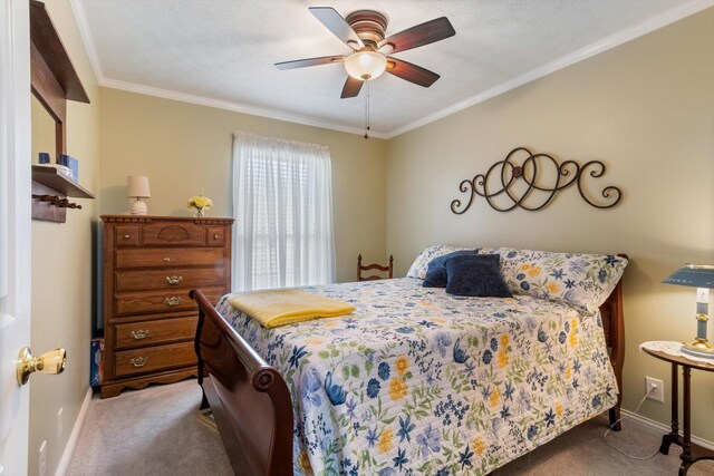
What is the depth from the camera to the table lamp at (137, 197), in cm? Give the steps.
Edges: (139, 175), (139, 215)
Physical size parallel to the image plane ≈ 34.0 cm
Apparent size = 215 − 175 = 40 px
Focal length ≈ 340 px
Depth = focal length × physical size / apparent size = 340 × 34.0 / 40 = 289.0 cm
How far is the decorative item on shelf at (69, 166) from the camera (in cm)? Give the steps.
Edges: (59, 155), (78, 178)
Physical size parallel to the image plane ≈ 14.5 cm
Apparent size = √((78 − 59)² + (178 − 155)²) = 30 px
Depth = focal length × physical size / apparent size = 340 × 14.5 / 30 = 164.3 cm
